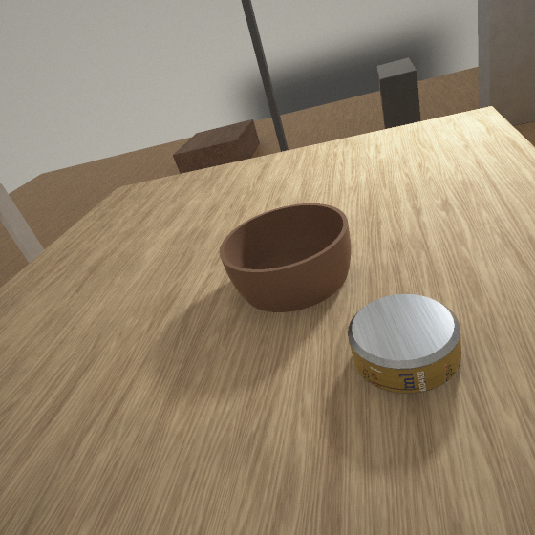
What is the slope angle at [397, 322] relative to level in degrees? ~0°
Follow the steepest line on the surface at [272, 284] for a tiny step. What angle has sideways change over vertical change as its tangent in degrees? ~3°
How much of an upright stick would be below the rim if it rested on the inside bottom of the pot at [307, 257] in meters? ~0.056 m
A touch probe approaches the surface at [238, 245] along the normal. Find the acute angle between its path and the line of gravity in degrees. ~86°
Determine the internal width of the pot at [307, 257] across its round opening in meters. ~0.136 m
